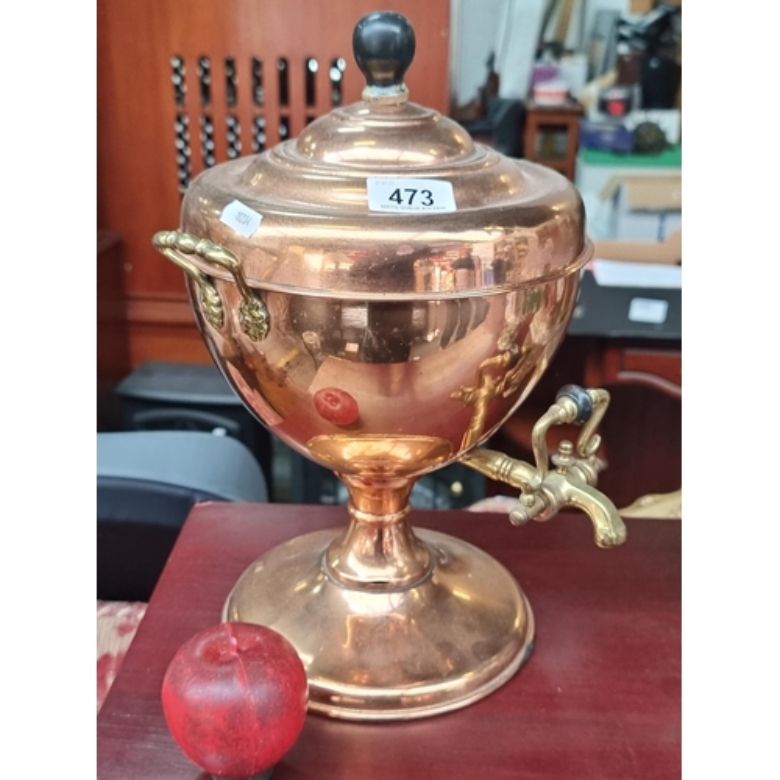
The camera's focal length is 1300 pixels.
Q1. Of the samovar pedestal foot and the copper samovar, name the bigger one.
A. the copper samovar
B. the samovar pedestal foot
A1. A

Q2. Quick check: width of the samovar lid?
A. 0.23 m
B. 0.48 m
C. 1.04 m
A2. A

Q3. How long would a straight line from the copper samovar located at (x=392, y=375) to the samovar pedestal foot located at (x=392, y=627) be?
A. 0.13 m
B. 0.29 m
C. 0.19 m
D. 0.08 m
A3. C

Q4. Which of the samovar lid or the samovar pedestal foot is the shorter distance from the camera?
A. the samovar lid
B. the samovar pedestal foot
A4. A

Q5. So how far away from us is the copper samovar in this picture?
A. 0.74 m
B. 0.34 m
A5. A

